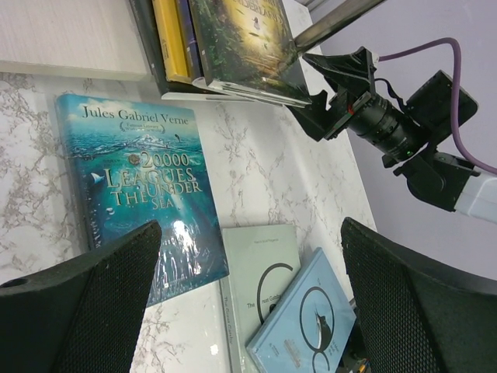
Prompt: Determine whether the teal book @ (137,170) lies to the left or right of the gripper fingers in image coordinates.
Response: Left.

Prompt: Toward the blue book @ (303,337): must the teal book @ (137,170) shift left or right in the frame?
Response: Right.

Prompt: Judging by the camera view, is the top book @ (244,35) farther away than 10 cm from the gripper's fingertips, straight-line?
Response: Yes.

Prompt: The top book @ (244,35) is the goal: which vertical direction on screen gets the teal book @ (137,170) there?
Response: Up.

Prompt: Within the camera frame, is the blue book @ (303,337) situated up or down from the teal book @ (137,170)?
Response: Down.

